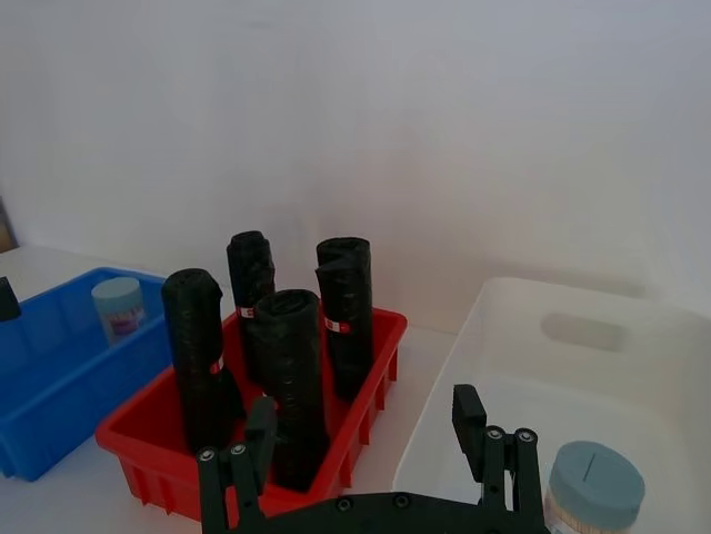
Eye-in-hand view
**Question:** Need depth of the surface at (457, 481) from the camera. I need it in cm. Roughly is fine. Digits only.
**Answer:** 35

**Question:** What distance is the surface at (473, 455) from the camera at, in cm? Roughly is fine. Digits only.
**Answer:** 14

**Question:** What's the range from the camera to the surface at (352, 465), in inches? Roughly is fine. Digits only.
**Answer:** 14

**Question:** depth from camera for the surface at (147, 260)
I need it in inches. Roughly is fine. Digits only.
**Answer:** 28

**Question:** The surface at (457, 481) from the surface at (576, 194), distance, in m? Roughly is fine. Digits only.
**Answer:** 0.29

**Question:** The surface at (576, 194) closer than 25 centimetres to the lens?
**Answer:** No.

